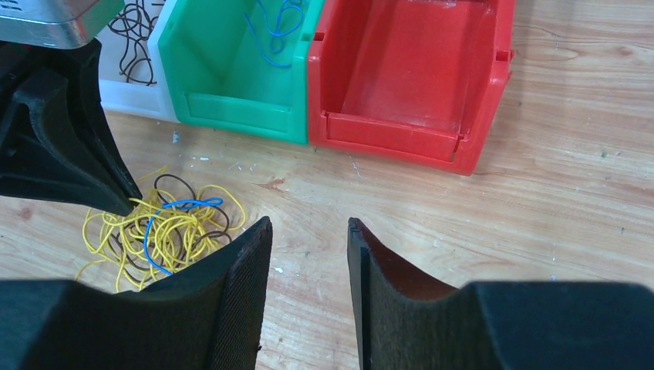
[request] Where the white bin at column 135, row 92 currently is, that's where the red bin at column 409, row 69 should go; what's the move in the camera's left/right, up/down and forward/back directions?
[reply] left: 23.9 cm; down: 1.8 cm; forward: 0.4 cm
[request] hey, in this photo is the red bin at column 409, row 69 on the left or right side of the green bin at column 231, row 62?
[reply] right
[request] Suppose the gripper extends 30 cm forward. Do the fingertips end up beyond the point level with the green bin at column 231, row 62?
[reply] yes
